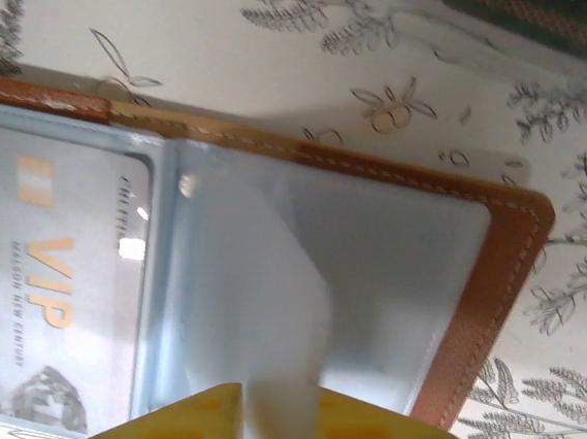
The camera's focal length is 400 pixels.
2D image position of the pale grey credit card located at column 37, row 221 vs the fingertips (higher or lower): Higher.
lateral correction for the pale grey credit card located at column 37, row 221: Left.
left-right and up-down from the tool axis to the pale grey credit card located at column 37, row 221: Left by 57mm and up by 35mm.
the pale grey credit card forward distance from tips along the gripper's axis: 25mm.
